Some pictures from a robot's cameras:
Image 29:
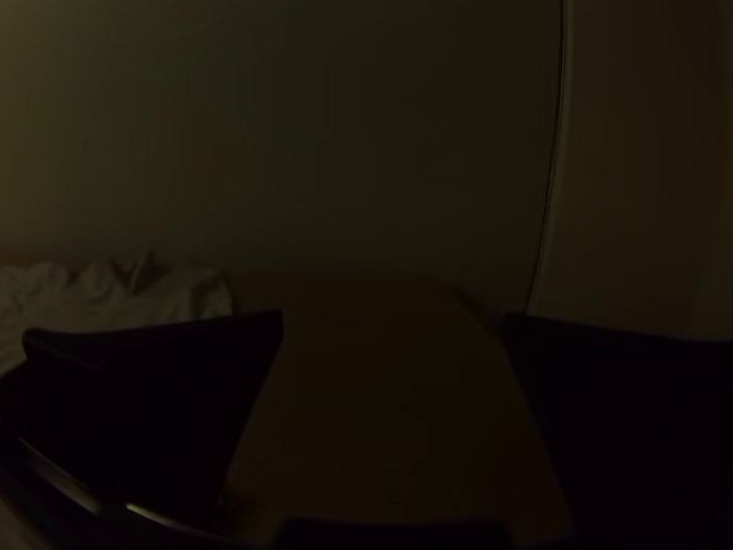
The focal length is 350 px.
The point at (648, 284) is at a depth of 456 mm.
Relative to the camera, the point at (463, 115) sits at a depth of 559 mm.
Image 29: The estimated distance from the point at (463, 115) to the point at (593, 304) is 441 mm.
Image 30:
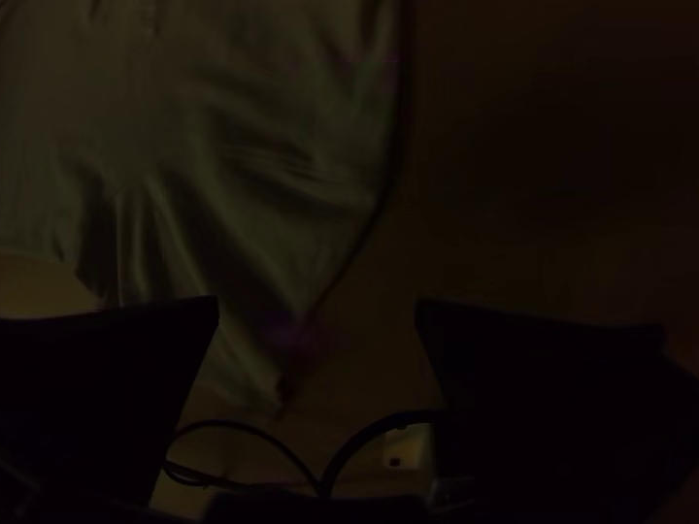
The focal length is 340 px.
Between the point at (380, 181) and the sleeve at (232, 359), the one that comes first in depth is the point at (380, 181).
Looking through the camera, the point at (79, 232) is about 174 mm away.
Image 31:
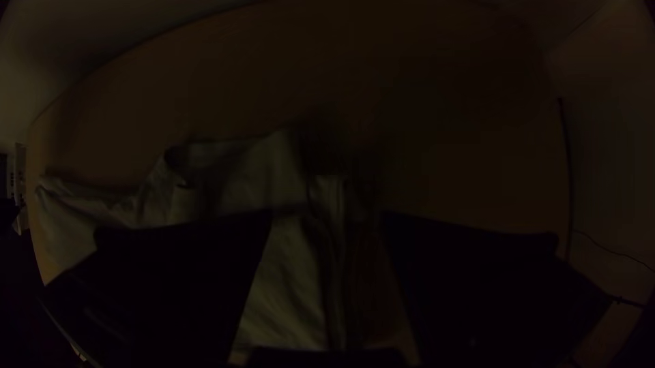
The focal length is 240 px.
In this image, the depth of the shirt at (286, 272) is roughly 145 mm.
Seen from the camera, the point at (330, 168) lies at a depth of 183 mm.
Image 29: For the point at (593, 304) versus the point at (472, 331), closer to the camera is the point at (472, 331).
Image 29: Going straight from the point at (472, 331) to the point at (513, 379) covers 104 mm.
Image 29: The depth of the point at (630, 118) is 440 mm.
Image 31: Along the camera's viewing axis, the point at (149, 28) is 215 mm out.
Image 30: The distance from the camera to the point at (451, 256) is 163 mm.
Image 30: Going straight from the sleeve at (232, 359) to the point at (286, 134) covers 133 mm.
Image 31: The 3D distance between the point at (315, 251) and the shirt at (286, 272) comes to 26 mm.
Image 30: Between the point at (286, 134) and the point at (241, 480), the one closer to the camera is the point at (286, 134).
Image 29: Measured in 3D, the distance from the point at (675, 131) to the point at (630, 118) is 101 mm.
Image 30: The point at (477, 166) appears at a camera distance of 149 mm.
